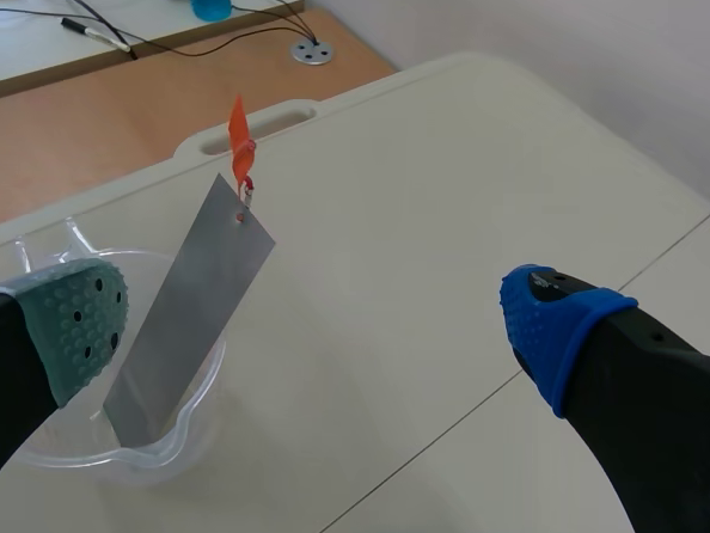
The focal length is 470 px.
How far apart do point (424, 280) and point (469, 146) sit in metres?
0.143

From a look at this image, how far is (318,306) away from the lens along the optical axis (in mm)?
298

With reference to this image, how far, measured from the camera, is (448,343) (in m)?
0.291

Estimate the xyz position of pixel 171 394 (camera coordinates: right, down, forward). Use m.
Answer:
(-0.080, 0.056, 0.203)

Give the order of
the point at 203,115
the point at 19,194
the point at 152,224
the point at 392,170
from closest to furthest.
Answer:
1. the point at 152,224
2. the point at 392,170
3. the point at 19,194
4. the point at 203,115

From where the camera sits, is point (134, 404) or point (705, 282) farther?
point (705, 282)

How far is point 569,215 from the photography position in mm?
360

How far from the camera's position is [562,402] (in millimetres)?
95

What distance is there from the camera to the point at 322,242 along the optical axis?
1.068ft

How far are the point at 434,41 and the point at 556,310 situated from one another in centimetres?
73.1

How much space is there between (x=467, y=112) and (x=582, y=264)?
0.559ft

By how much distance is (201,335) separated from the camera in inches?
7.44

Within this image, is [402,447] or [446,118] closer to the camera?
[402,447]

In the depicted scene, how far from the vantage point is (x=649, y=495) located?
7.3cm

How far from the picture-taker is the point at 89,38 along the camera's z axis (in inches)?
30.05

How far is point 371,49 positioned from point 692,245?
0.652 m

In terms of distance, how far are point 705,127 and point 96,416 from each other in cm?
59.8

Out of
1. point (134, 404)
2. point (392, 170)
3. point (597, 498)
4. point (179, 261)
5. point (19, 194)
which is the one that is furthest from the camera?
point (19, 194)

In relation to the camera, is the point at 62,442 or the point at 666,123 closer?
the point at 62,442

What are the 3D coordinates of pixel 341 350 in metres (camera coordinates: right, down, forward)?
(-0.008, 0.051, 0.283)

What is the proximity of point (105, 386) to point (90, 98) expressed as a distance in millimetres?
608

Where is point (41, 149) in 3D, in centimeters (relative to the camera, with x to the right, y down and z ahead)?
(-43.2, -16.1, 64.0)

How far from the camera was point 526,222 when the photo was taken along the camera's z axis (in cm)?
35.2
